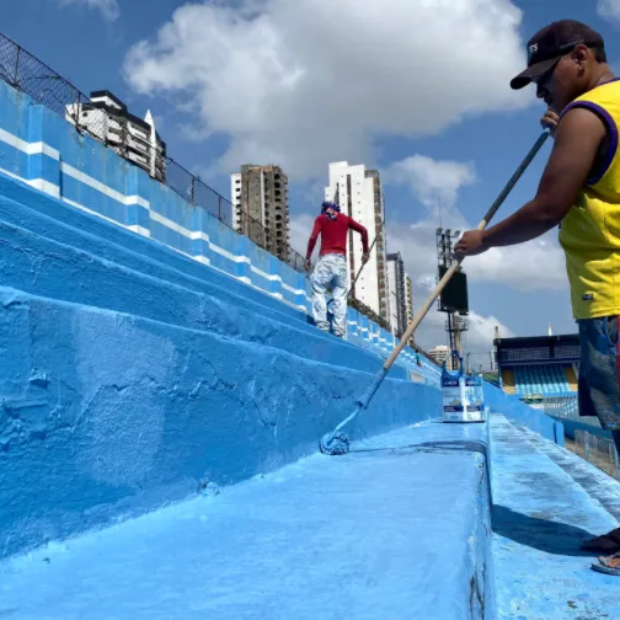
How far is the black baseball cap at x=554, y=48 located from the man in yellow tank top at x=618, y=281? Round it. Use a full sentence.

A straight line from the black baseball cap at x=554, y=48 to the man in yellow tank top at x=618, y=281 would be 0.7 m long.

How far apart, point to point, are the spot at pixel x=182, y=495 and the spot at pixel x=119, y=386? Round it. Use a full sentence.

The spot at pixel x=182, y=495 and the spot at pixel x=119, y=386 sit about 0.4 m from each other.

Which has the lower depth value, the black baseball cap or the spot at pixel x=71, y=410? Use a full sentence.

Of the two, the black baseball cap and the spot at pixel x=71, y=410, the one nearest the camera is the spot at pixel x=71, y=410.

